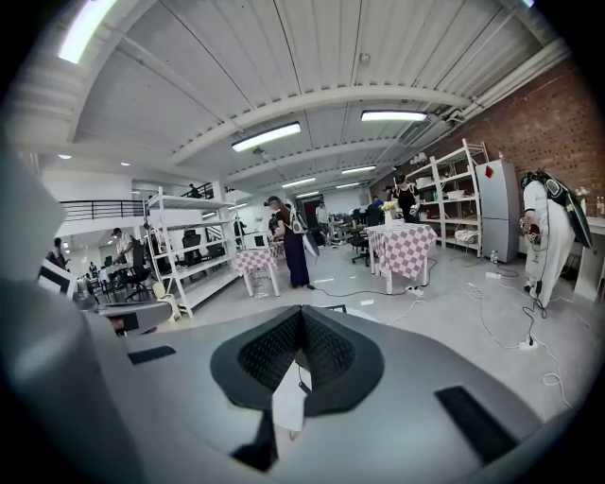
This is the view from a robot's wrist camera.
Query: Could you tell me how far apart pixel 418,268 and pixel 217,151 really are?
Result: 4.01 meters
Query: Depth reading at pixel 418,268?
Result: 1.38 meters
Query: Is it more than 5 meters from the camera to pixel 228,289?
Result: nope
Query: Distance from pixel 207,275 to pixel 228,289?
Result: 0.89 meters
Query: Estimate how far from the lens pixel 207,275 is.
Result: 3.04 meters
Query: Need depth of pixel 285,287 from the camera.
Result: 2.39 meters
